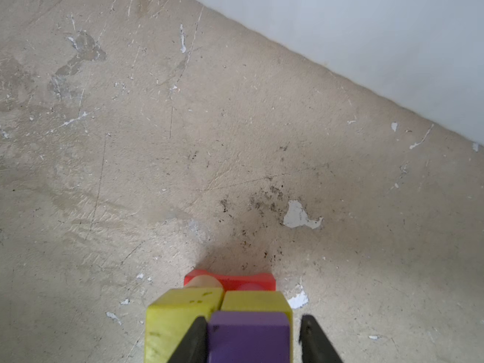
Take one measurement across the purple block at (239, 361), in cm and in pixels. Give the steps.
Physical size ≈ 2.7 cm
Edge pixels: (208, 361), (290, 362)
Size in pixels = √((290 − 208)² + (362 − 361)²) = 82 px
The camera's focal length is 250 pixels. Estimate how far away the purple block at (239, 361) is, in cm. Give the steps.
Distance from the camera = focal length × physical size ÷ size in pixels = 250 × 2.7 ÷ 82 = 8.2 cm
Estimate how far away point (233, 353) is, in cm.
8.2
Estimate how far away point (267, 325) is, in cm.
8.4
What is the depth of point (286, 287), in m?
0.190
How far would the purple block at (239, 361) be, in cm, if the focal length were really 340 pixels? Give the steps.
Distance from the camera = focal length × physical size ÷ size in pixels = 340 × 2.7 ÷ 82 = 11.2 cm
